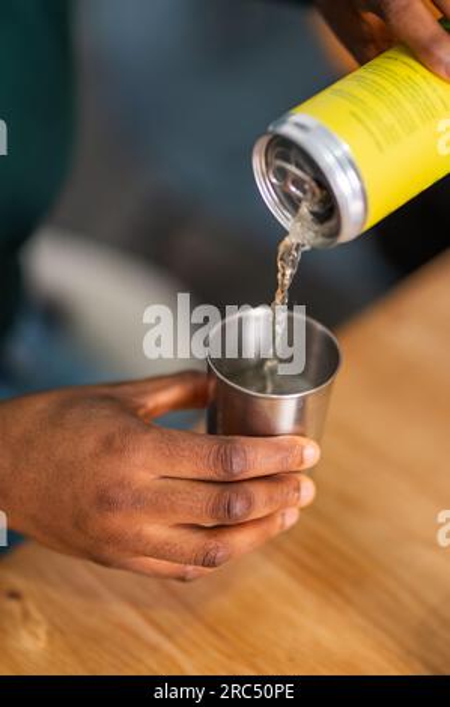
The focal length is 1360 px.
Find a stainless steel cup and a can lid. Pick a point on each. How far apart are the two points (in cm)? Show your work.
Stainless steel cup: pixel (288, 390), depth ≈ 72.9 cm
Can lid: pixel (310, 178), depth ≈ 63.0 cm
Offset across the image ≈ 10.1 cm
Depth offset = 72.9 - 63.0 = 9.9 cm
Total distance = sqrt(offset across the image^2 + depth offset^2) = sqrt(10.1^2 + 9.9^2) = 14.1 cm
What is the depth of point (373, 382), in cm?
87.5
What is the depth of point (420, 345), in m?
0.903
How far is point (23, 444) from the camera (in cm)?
71.0
